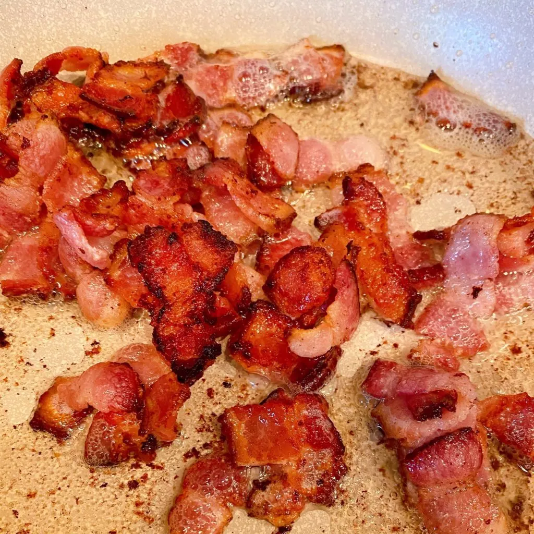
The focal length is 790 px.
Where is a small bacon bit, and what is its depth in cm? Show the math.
Position in the image: (368, 249)
Opposite edges: (344, 178), (402, 326)
Size in the image = √((402 − 344)² + (326 − 178)²) = 159 px
Real size ≈ 4.6 cm
Distance = focal length × real size ÷ size in the image = 790 × 4.6 ÷ 159 = 22.9 cm
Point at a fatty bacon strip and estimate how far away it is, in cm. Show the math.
Position in the image: (117, 405)
Opposite edges: (29, 424), (189, 391)
Size in the image = √((189 − 29)² + (424 − 391)²) = 163 px
Real size ≈ 4.4 cm
Distance = focal length × real size ÷ size in the image = 790 × 4.4 ÷ 163 = 21.3 cm
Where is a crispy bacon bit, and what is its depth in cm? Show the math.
Position in the image: (259, 74)
Opposite edges: (159, 57), (340, 74)
Size in the image = √((340 − 159)² + (74 − 57)²) = 182 px
Real size ≈ 6.0 cm
Distance = focal length × real size ÷ size in the image = 790 × 6.0 ÷ 182 = 26.0 cm
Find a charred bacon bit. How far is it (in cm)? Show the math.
Position in the image: (276, 351)
Opposite edges: (241, 327), (326, 381)
Size in the image = √((326 − 241)² + (381 − 327)²) = 101 px
Real size ≈ 2.8 cm
Distance = focal length × real size ÷ size in the image = 790 × 2.8 ÷ 101 = 21.9 cm
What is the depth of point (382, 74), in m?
0.270
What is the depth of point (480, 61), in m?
0.269
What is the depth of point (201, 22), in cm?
27.1
